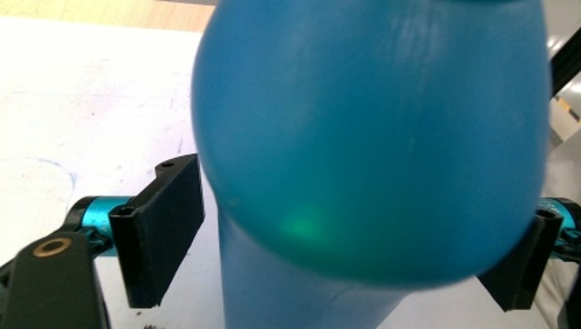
From pixel <193, 211> to the bottle near <370, 137> it is 69 millimetres.
The distance from the camera to pixel <441, 294> exceeds that to the bottle near <370, 137> by 126 millimetres.
The estimated depth of pixel <229, 310> from the camera is 148 millimetres.
distance from pixel <141, 314> to pixel <113, 177> is roughly 99 millimetres
Seen from the camera, pixel <193, 211> lies at a depth of 105 millimetres.
